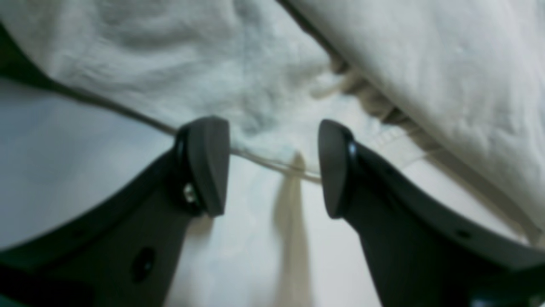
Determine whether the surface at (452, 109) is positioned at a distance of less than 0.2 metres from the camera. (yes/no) yes
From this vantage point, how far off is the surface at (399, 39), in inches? about 5.8 inches
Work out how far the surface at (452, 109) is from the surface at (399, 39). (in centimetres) about 5.8 centimetres
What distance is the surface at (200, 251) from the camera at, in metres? about 0.137 metres
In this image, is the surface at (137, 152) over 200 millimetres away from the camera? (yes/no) no
